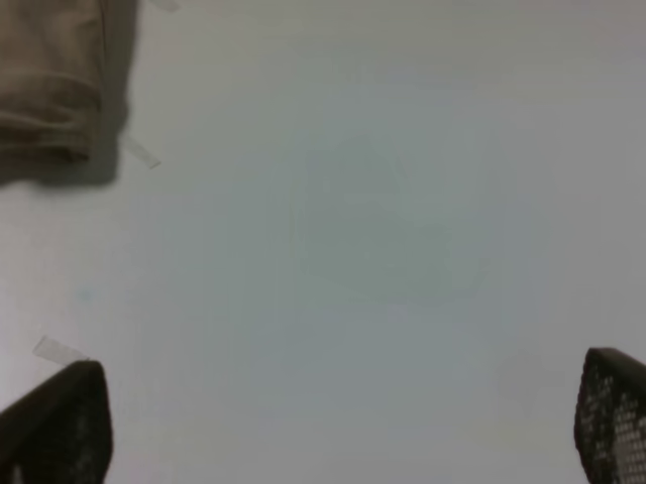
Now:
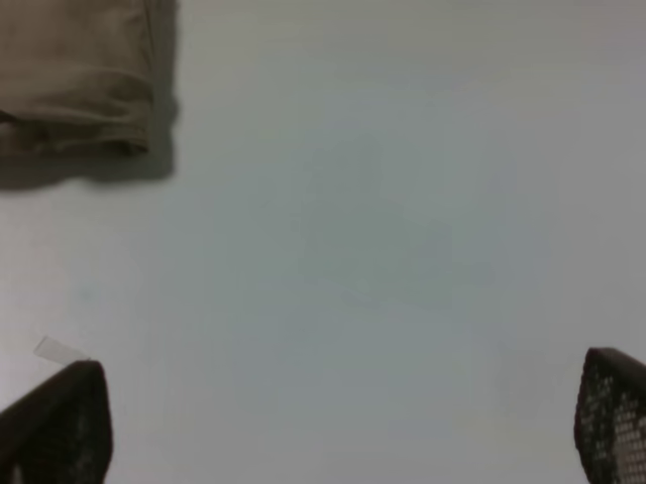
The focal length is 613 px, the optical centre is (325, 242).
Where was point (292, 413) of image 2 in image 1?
[292, 414]
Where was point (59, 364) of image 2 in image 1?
[58, 364]
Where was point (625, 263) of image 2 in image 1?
[626, 264]
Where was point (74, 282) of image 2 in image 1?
[73, 282]
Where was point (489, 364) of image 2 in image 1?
[489, 365]
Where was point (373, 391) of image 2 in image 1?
[374, 392]
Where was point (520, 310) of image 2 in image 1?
[521, 310]
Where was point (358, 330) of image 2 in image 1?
[359, 330]
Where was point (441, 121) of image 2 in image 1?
[442, 121]
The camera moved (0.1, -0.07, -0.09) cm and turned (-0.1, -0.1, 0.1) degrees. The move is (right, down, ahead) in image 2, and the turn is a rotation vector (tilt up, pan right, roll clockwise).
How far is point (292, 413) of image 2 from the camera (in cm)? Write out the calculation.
In image 1: (292, 414)
Lens distortion: small
Without the rotation = (292, 414) rotated by (0.1, 0.1, -0.1) degrees = (293, 413)
Shift in x = 293 - 292 = 1 px, too small to triangulate
Depth by eye ~ 33.8 cm
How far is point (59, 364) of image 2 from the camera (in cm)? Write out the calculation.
In image 1: (58, 364)
Lens distortion: small
Without the rotation = (58, 364) rotated by (0.1, 0.1, -0.1) degrees = (60, 363)
Shift in x = 60 - 59 = 1 px, too small to triangulate
Depth by eye ~ 33.7 cm
